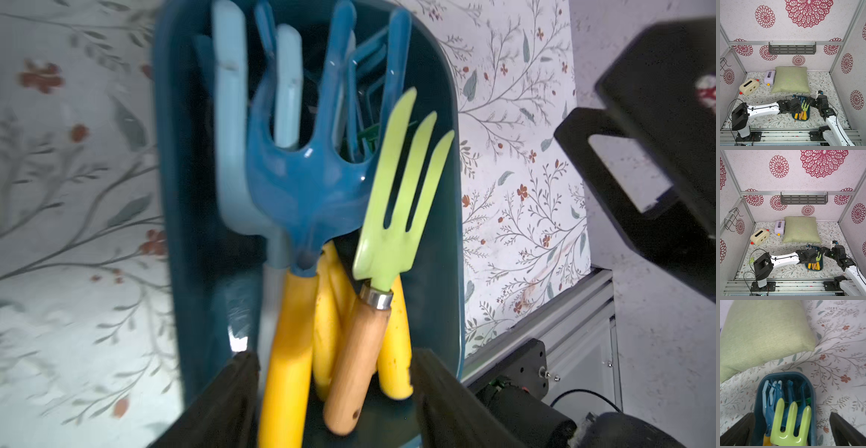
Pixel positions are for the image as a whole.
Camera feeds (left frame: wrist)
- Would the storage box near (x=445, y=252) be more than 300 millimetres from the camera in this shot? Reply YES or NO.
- NO.
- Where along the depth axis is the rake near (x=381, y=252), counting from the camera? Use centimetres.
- Roughly 13.8 centimetres.
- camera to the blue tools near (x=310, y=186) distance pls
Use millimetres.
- Roughly 122 millimetres.
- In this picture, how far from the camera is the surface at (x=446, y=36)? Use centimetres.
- Roughly 23.8 centimetres.
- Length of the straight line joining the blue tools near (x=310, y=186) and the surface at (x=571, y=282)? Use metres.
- Roughly 0.435 metres.
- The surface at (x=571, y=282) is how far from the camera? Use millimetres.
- Roughly 362 millimetres.
